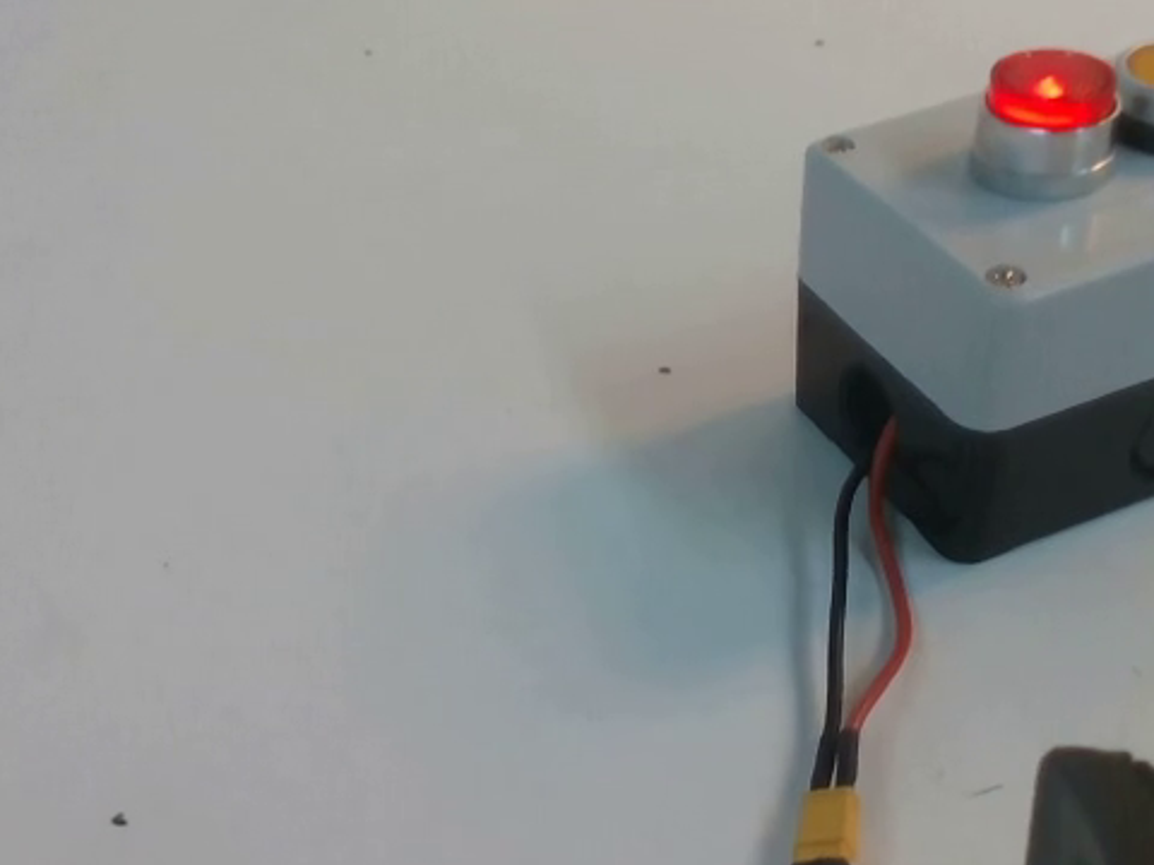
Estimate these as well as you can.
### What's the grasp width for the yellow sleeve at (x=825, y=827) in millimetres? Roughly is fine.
10

